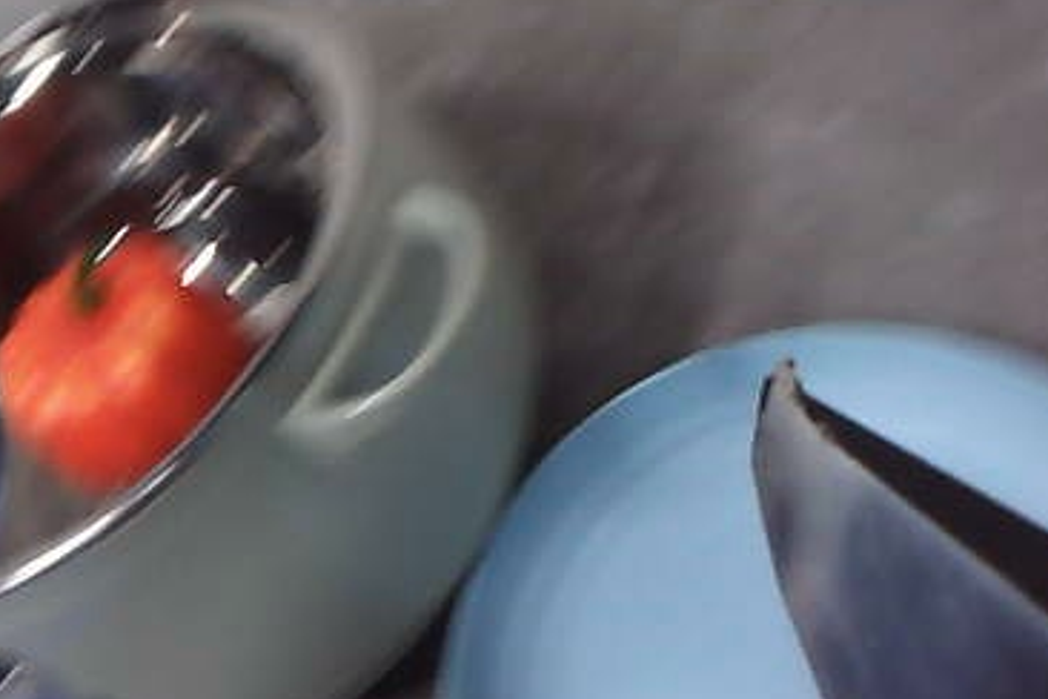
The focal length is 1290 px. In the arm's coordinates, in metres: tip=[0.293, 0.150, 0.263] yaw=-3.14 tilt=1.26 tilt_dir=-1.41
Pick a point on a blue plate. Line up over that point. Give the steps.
Blue plate: at (628, 683)
Going straight down, the gripper lands: below the image
Offset right in the image: about -0.036 m
Offset up in the image: about 0.092 m
Image right, in the arm's axes = (cos(yaw), sin(yaw)) = (cos(-3.14), sin(-3.14)) = (-1.000, -0.002)
Image up, in the arm's axes = (-sin(yaw), cos(yaw)) = (0.002, -1.000)
Move = offset right * image right + offset up * image up = -0.036 * (-1.000, -0.002) + 0.092 * (0.002, -1.000) = (0.036, -0.092) m
Goal = tip + move = (0.293, 0.150) + (0.036, -0.092) = (0.329, 0.058) m
Distance to move = sqrt(0.036^2 + (-0.092)^2) = 0.099 m
Lined up before moving (within 0.02 m)? 0.099 >= 0.02, so no
